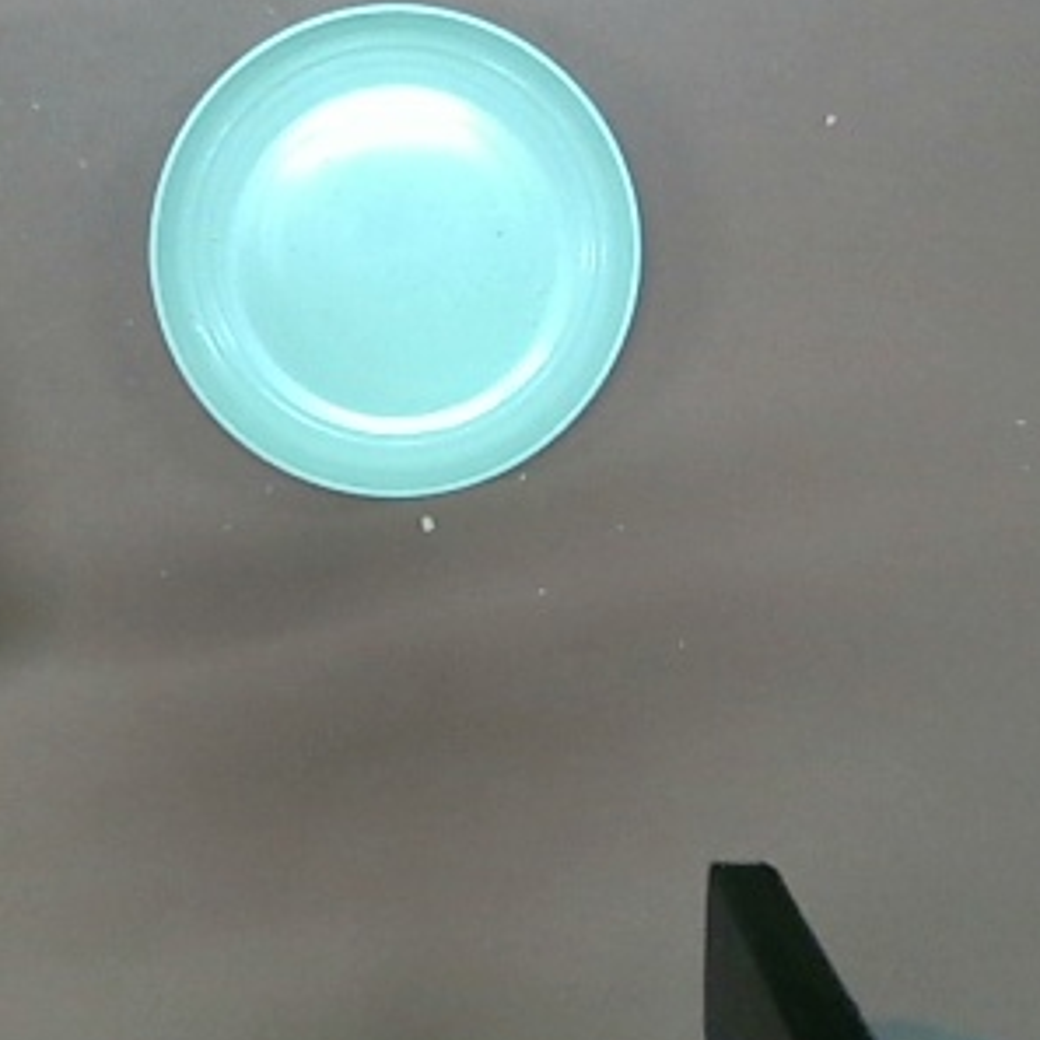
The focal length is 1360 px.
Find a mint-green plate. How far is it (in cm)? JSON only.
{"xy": [397, 222], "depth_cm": 56.2}
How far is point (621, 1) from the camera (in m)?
0.56
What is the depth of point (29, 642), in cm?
59.4
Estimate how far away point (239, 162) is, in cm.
55.4
